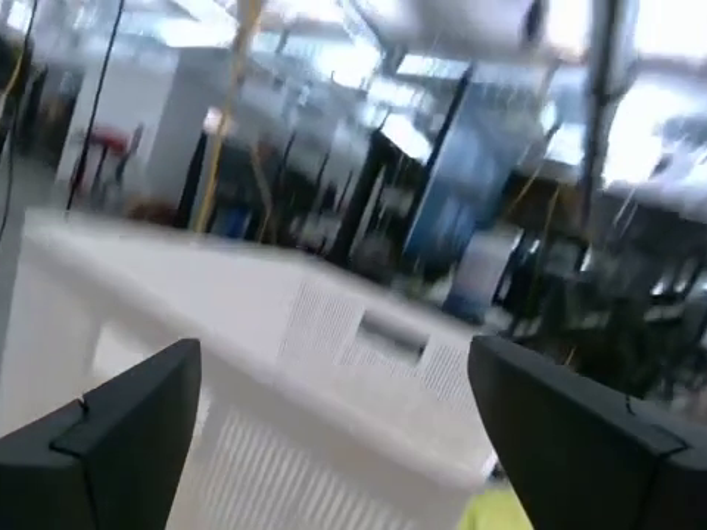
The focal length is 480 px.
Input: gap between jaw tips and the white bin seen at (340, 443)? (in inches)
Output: 3.0in.
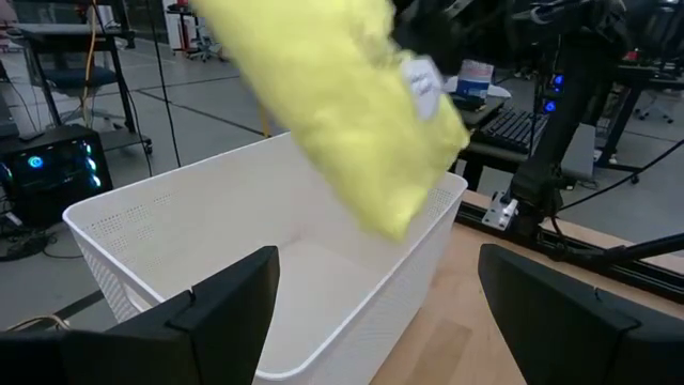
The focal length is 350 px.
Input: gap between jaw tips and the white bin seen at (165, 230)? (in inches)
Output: 15.5in.
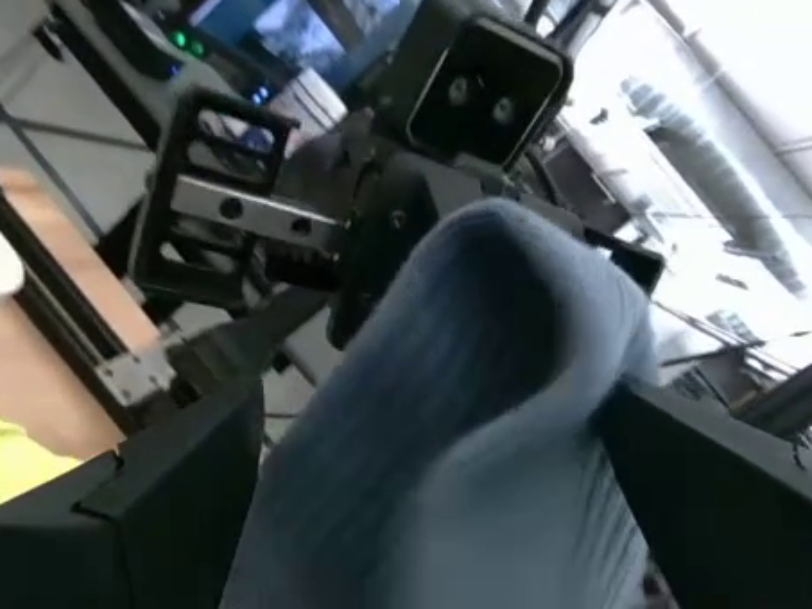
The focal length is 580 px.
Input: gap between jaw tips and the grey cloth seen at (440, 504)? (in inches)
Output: 0.8in.
